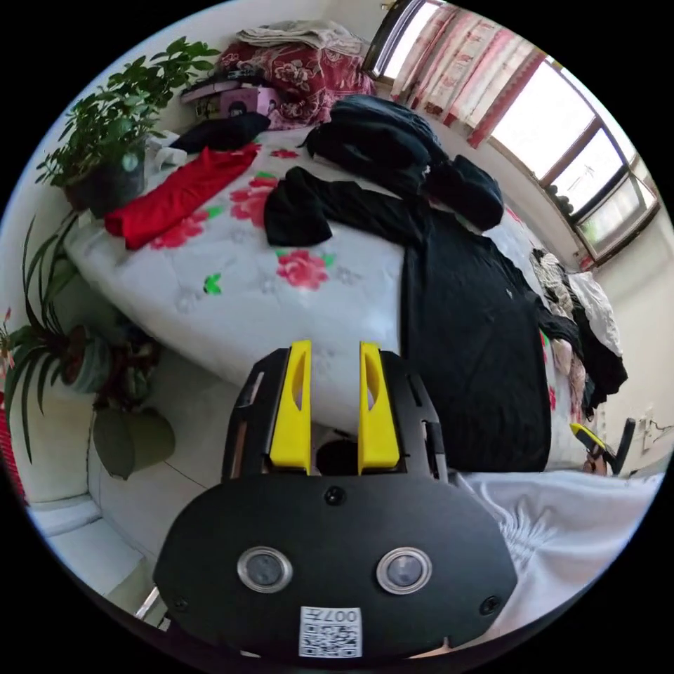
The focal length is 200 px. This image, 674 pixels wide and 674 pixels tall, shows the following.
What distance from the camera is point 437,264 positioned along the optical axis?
0.418 metres

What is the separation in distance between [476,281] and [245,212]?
59.4 centimetres

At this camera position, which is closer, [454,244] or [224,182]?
[224,182]

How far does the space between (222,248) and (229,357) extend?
7.86 inches

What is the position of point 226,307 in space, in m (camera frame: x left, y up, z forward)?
(0.166, 0.053, 0.260)

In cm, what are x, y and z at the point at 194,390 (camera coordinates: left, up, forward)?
(91.5, -29.6, 102.5)

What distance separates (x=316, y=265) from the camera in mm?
328

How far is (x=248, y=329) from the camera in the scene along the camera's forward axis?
0.259 meters

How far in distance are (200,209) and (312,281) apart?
12.90 inches

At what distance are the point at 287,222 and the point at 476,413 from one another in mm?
508

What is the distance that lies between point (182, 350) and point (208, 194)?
37.0 centimetres

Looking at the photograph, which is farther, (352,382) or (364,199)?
(364,199)

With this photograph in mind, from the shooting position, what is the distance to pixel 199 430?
941mm

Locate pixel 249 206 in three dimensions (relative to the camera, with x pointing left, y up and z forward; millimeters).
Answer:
(194, 295, 342)

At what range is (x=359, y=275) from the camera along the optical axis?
0.345 metres

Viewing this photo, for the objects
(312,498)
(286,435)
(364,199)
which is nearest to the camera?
(312,498)

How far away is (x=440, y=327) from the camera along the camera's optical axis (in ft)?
1.162

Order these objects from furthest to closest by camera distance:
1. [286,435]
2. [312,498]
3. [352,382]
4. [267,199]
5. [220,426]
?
[220,426] → [267,199] → [352,382] → [286,435] → [312,498]

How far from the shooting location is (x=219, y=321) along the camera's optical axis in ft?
0.826

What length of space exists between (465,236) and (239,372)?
0.744 metres

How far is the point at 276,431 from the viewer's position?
69 millimetres

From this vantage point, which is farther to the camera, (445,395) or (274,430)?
(445,395)

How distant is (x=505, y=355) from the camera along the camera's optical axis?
15.25 inches
